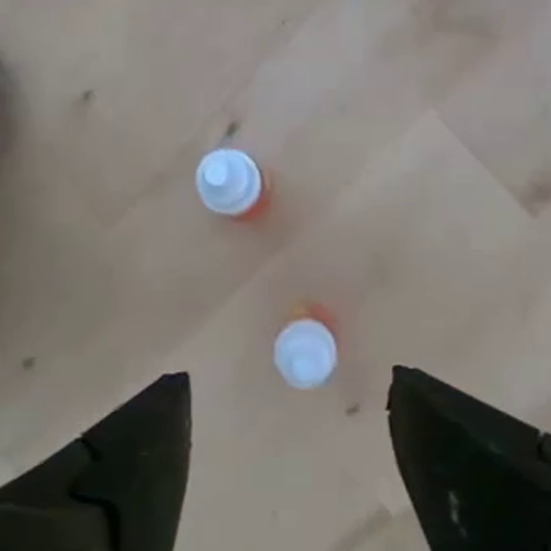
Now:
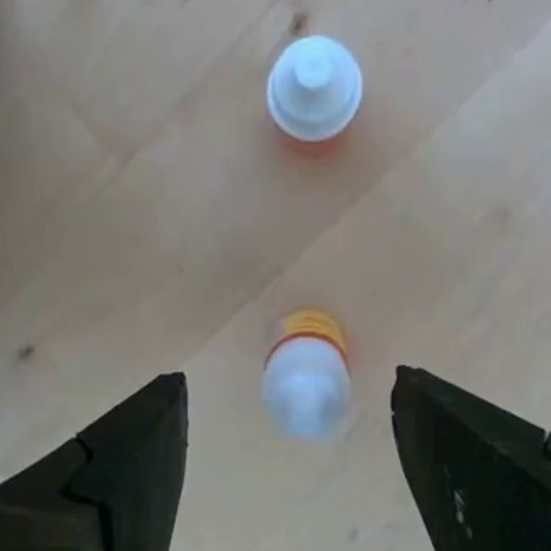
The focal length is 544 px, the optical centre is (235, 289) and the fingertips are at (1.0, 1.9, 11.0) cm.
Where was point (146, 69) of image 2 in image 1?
[126, 158]
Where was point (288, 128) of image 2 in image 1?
[212, 206]
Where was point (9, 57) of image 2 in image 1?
[27, 150]
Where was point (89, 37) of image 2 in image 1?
[85, 136]
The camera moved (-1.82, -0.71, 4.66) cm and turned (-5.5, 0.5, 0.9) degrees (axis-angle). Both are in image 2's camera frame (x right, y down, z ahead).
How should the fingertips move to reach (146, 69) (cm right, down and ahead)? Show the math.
Match in image 1: (126, 158)
Lens distortion: small
With the camera's turn undone = (126, 158) rotated by (5.5, -0.5, -0.9) degrees = (115, 103)
Shift in y = 103 − 69 = 34 px
Pixels from centre = 103 − 289 = -186 px
Depth = (focal length × move down − pixels from centre × move ahead) ÷ shift = (544 × (-0.71) − (-186) × 4.66) ÷ 34 = (-386.24 − (-866.76)) ÷ 34 = 480.52 ÷ 34 = 14.1 cm
Right of the camera = (x − centre x) × depth ÷ focal length = (146 − 235) × 14.1 ÷ 544 = -2.3 cm
Down from the camera = (y − centre y) × depth ÷ focal length = (69 − 289) × 14.1 ÷ 544 = -5.7 cm
Offset = (right, down, depth) − fingertips = (-2.3, -5.7, 14.1) − (1.0, 1.9, 11.0) = (-3.3, -7.6, 3.1) cm
Between the fingers? no
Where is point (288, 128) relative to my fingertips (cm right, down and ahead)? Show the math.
Match in image 1: (212, 206)
Lens distortion: small
With the camera's turn undone = (212, 206) rotated by (5.5, -0.5, -0.9) degrees = (205, 152)
Shift in x = 205 − 288 = -83 px
Pixels from centre = 205 − 235 = -30 px
Depth = (focal length × move right − pixels from centre × move ahead) ÷ shift = (544 × (-1.82) − (-30) × 4.66) ÷ (-83) = (-990.08 − (-139.8)) ÷ (-83) = -850.28 ÷ (-83) = 10.2 cm
Right of the camera = (x − centre x) × depth ÷ focal length = (288 − 235) × 10.2 ÷ 544 = 1.0 cm
Down from the camera = (y − centre y) × depth ÷ focal length = (128 − 289) × 10.2 ÷ 544 = -3.0 cm
Offset = (right, down, depth) − fingertips = (1.0, -3.0, 10.2) − (1.0, 1.9, 11.0) = (0.0, -4.9, -0.8) cm
Between the fingers? no
